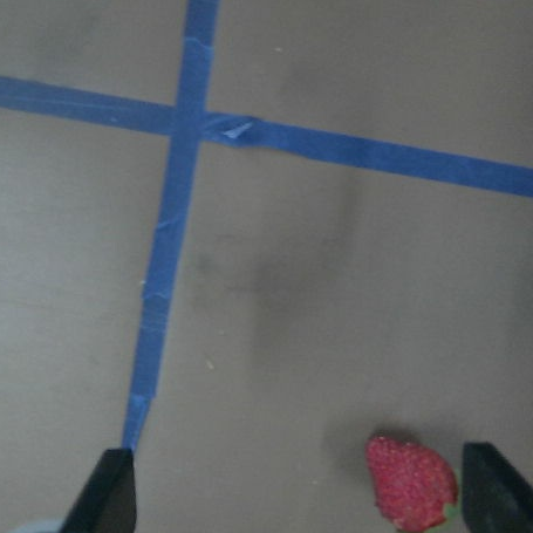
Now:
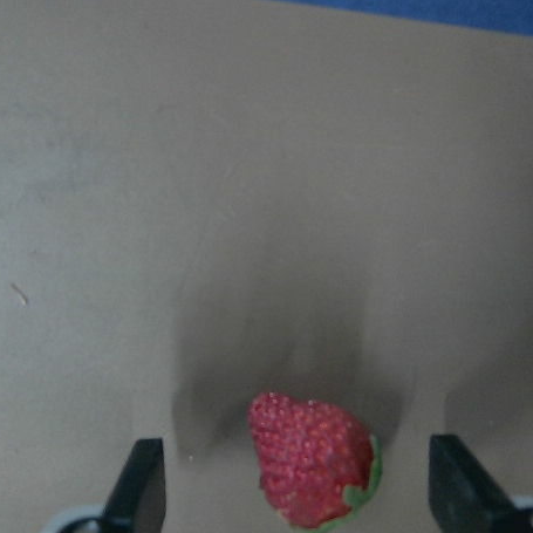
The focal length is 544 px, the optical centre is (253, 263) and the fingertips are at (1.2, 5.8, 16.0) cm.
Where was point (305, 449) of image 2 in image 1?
[415, 477]
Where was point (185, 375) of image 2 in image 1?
[319, 423]
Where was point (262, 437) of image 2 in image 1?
[379, 469]
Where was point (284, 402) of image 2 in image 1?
[392, 444]
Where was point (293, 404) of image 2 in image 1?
[400, 446]
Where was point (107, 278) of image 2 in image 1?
[271, 354]
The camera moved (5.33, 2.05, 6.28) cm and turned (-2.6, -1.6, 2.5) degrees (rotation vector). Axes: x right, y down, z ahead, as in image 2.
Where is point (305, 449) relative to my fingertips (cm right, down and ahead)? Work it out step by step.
In image 1: (415, 477)
Lens distortion: small
With the camera's turn undone = (415, 477) rotated by (2.6, 1.6, -2.5) degrees = (437, 443)
Shift in x = 437 − 305 = 132 px
Pixels from centre = 437 − 253 = 184 px
Depth = (focal length × move right − pixels from centre × move ahead) ÷ shift = (544 × 5.33 − 184 × 6.28) ÷ 132 = (2899.52 − 1155.52) ÷ 132 = 1744 ÷ 132 = 13.2 cm
Right of the camera = (x − centre x) × depth ÷ focal length = (305 − 253) × 13.2 ÷ 544 = 1.3 cm
Down from the camera = (y − centre y) × depth ÷ focal length = (449 − 263) × 13.2 ÷ 544 = 4.5 cm
Offset = (right, down, depth) − fingertips = (1.3, 4.5, 13.2) − (1.2, 5.8, 16.0) = (0.1, -1.3, -2.8) cm
Between the fingers? maybe
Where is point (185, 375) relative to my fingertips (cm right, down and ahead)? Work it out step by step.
In image 1: (319, 423)
Lens distortion: small
With the camera's turn undone = (319, 423) rotated by (2.6, 1.6, -2.5) degrees = (340, 394)
Shift in x = 340 − 185 = 155 px
Pixels from centre = 340 − 253 = 87 px
Depth = (focal length × move right − pixels from centre × move ahead) ÷ shift = (544 × 5.33 − 87 × 6.28) ÷ 155 = (2899.52 − 546.36) ÷ 155 = 2353.16 ÷ 155 = 15.2 cm
Right of the camera = (x − centre x) × depth ÷ focal length = (185 − 253) × 15.2 ÷ 544 = -1.9 cm
Down from the camera = (y − centre y) × depth ÷ focal length = (375 − 263) × 15.2 ÷ 544 = 3.1 cm
Offset = (right, down, depth) − fingertips = (-1.9, 3.1, 15.2) − (1.2, 5.8, 16.0) = (-3.1, -2.7, -0.8) cm
Between the fingers? no
